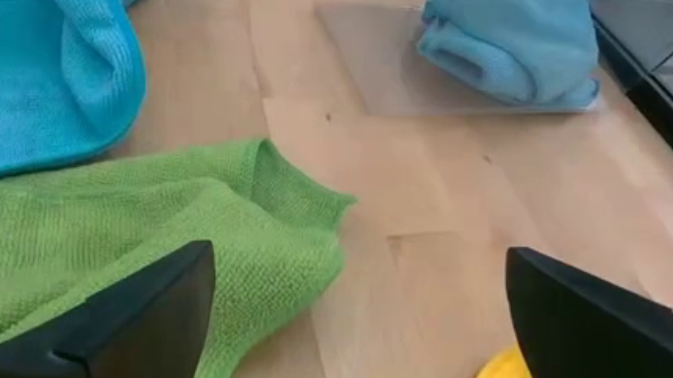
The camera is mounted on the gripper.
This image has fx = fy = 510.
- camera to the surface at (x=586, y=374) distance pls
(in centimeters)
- Maybe 8.2 centimeters.
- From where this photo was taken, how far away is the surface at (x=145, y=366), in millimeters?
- 72 millimeters.
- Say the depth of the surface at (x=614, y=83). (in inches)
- Around 14.6 inches.
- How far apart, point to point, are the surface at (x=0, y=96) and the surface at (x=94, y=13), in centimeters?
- Around 6.3 centimeters, point to point.
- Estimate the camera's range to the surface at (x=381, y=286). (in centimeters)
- Approximately 23.1 centimeters.
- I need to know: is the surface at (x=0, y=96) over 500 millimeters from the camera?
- No.
